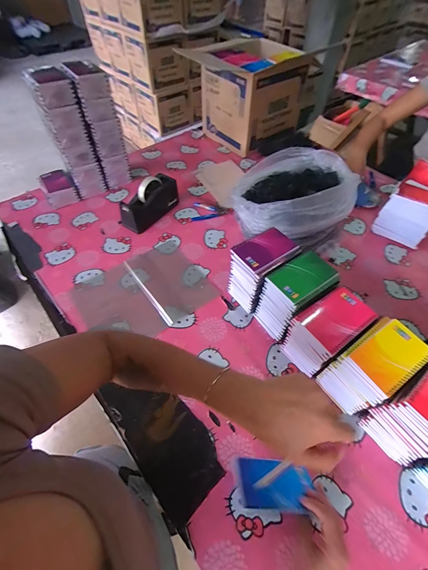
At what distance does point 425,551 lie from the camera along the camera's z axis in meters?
0.436

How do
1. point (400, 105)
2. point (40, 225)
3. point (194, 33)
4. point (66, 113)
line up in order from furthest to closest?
1. point (194, 33)
2. point (400, 105)
3. point (40, 225)
4. point (66, 113)

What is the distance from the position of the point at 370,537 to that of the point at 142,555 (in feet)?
1.352

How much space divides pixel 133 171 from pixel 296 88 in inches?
28.61

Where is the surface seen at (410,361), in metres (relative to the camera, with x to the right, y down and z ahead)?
(0.332, 0.130, 0.457)

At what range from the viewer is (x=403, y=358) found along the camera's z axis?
462 millimetres

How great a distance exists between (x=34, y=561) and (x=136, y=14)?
9.219 feet

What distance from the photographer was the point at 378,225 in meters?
0.836

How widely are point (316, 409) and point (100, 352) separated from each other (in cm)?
26.3

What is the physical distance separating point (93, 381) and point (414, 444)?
510mm

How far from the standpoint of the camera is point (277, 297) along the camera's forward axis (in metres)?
0.578

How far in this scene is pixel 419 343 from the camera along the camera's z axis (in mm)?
475

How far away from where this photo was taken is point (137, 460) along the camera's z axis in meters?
0.508

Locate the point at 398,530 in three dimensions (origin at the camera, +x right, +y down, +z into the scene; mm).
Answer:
(306, 409, 450)

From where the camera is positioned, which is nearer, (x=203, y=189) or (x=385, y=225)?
(x=385, y=225)

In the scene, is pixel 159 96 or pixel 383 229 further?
pixel 159 96

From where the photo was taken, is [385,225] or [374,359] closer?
[374,359]

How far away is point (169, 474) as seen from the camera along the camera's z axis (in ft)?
1.630

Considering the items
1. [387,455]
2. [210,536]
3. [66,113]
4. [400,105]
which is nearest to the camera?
[210,536]

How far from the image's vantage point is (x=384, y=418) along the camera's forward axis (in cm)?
47.7

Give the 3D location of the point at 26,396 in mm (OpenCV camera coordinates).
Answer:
(-159, 95, 230)

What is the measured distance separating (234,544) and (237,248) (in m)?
0.530

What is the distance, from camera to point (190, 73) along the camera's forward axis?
222.2cm
